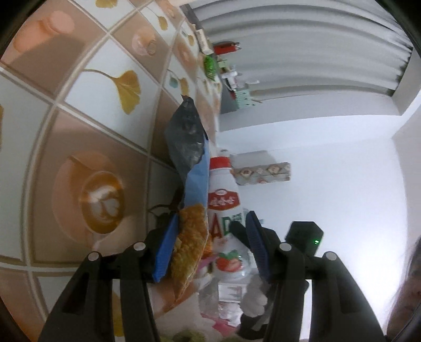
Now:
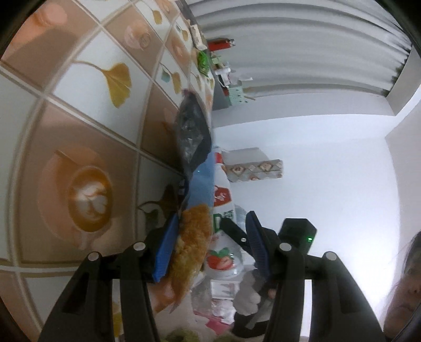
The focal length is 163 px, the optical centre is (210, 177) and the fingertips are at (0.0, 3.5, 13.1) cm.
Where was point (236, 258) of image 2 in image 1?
[244, 261]
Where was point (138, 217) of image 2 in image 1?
[149, 220]
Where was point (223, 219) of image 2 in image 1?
[232, 222]
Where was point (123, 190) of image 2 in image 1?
[133, 193]
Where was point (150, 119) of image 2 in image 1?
[160, 125]
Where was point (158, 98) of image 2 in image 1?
[166, 104]
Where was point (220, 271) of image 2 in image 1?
[229, 273]
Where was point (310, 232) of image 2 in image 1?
[317, 234]
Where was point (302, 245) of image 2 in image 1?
[309, 248]
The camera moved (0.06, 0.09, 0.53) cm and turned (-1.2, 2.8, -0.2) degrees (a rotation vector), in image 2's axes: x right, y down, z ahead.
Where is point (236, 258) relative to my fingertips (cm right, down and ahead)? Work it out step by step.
Match in image 1: (244, 261)
Lens distortion: too large to triangulate
Depth ~ 21.2 cm
Right of the camera ~ 3.7 cm
Down from the camera ~ 11.7 cm
From the fingertips = (right, down, depth) - fingertips = (3.7, 11.7, 21.2) - (0.0, 3.5, 13.1) = (3.7, 8.2, 8.1) cm
Would closing now pinch that exact spot? no
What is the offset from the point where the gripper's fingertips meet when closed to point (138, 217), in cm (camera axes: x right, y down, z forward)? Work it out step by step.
Match in image 1: (149, 220)
Lens distortion: small
Corrected for the turn = (149, 220) rotated by (1.2, -2.8, 0.2) degrees = (140, 217)
Disparity in x = 140 - 138 = 2 px, too small to triangulate
Depth ~ 13.6 cm
Right of the camera ~ -6.6 cm
Down from the camera ~ 3.7 cm
From the fingertips = (right, down, depth) - fingertips = (-6.6, 3.7, 13.6) - (0.0, 3.5, 13.1) = (-6.6, 0.2, 0.5) cm
Would closing now pinch that exact spot? no
